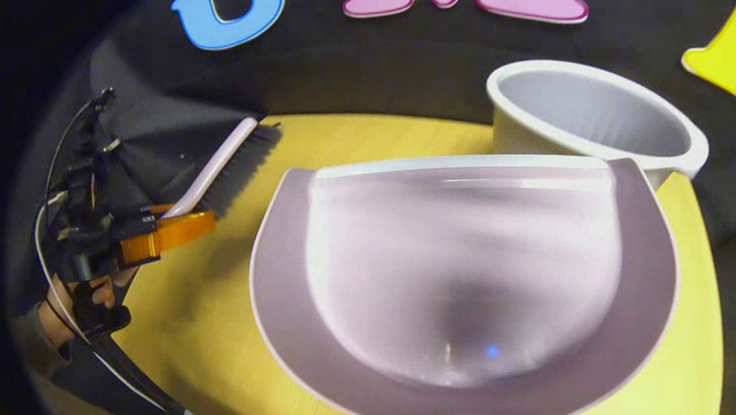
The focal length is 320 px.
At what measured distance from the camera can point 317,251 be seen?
18.4 centimetres

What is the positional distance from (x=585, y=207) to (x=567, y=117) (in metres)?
0.33

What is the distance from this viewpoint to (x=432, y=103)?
62.2 centimetres

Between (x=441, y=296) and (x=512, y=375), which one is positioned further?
(x=441, y=296)

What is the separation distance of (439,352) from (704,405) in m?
0.43

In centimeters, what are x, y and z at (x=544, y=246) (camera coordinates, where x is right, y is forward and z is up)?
(9.0, 14.1, -2.1)

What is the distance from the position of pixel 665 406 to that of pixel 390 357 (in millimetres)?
386

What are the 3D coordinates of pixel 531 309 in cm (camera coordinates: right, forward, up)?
(7.8, 12.8, -5.6)

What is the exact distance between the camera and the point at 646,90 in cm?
26.0

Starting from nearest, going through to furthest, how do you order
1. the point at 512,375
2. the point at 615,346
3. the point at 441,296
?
1. the point at 615,346
2. the point at 512,375
3. the point at 441,296

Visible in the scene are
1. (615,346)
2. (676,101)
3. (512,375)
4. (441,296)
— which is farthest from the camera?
(676,101)

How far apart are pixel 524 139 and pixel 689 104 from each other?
0.40 meters

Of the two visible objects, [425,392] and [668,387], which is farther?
[668,387]

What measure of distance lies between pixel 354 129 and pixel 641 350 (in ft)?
2.40

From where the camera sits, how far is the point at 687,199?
355mm

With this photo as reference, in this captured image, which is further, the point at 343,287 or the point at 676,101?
the point at 676,101

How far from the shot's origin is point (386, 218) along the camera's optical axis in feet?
0.59

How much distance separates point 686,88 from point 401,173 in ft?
1.66

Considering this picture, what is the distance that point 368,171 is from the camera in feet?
0.61

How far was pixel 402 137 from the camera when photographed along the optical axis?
0.67 m

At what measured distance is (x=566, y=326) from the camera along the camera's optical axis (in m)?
0.12

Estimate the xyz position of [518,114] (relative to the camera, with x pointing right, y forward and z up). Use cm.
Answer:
(11.5, 22.6, 9.3)

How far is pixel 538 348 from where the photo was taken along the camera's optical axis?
117mm
